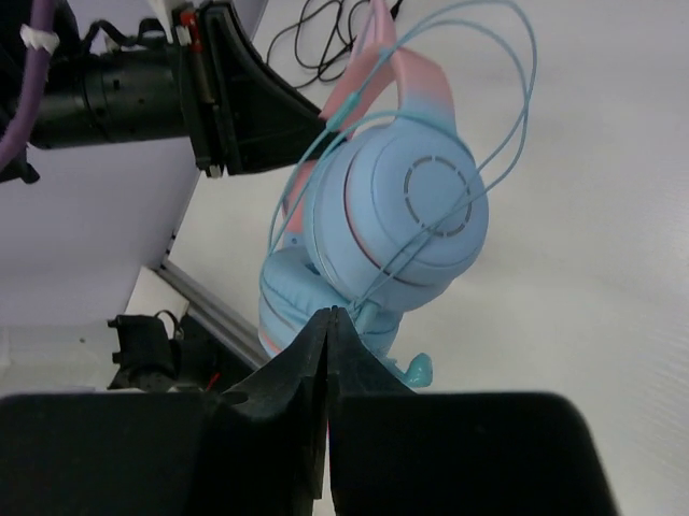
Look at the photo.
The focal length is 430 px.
How far is the headphones in front of your fingers, counting only the gripper's forward direction?
A) 1.3 inches
B) 8.2 inches
C) 4.4 inches
D) 2.3 inches
-> A) 1.3 inches
Is the robot's tool lined up with the headphones, allowing 1.8 inches of error?
A) No
B) Yes
-> B) Yes
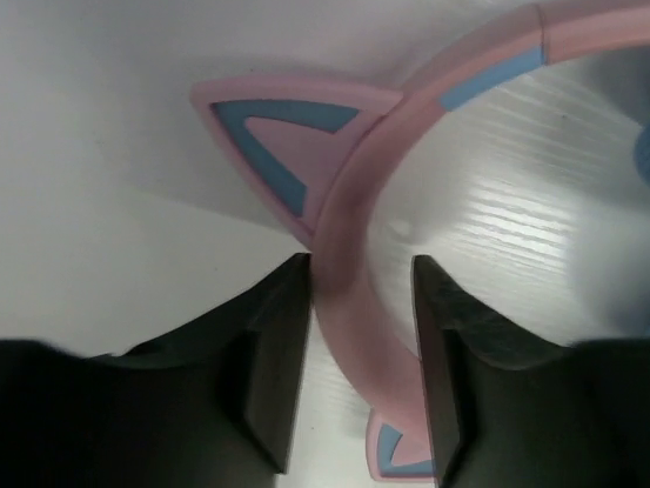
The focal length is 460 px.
How far is the pink headband in front of your fingers, counting only the gripper's forward direction?
-> 0.2 inches.
Is the robot's tool lined up with the pink headband, allowing 1 inch of error?
A) Yes
B) No
-> B) No
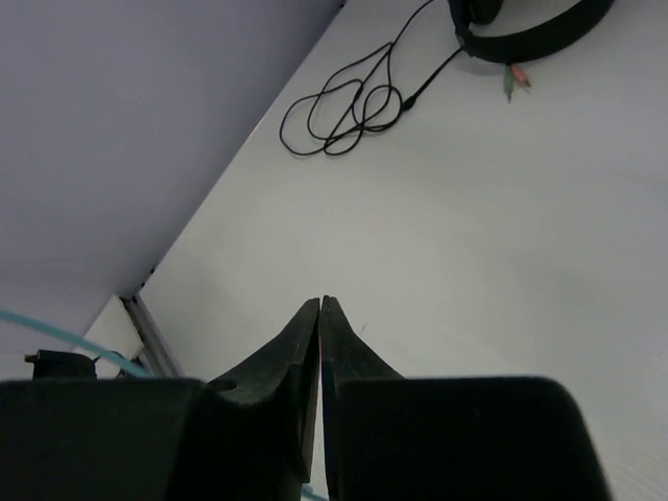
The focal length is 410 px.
How far is the headphones located at (539,42) in front of your fingers, counting only the gripper's forward direction?
A) 24.5 inches
B) 12.8 inches
-> B) 12.8 inches
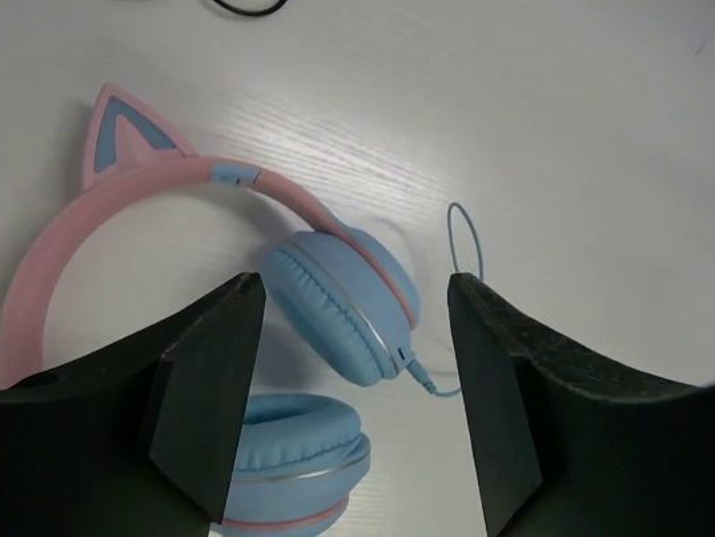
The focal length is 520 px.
How far is the headphones in front of your fingers, counting only the gripper's forward direction?
A) 1.8 inches
B) 6.8 inches
C) 13.4 inches
D) 3.5 inches
-> A) 1.8 inches
